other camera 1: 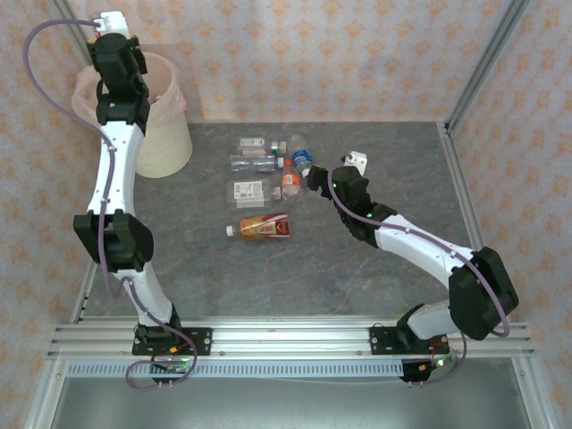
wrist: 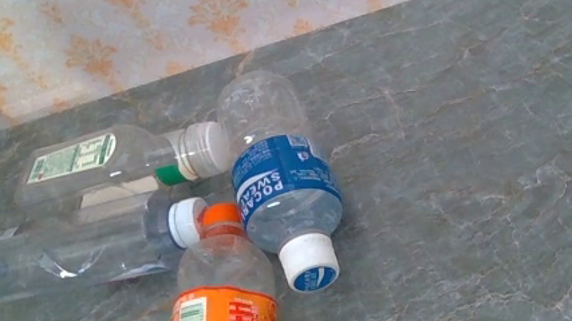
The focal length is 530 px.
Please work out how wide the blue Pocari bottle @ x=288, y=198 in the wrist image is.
Around 5.9 cm
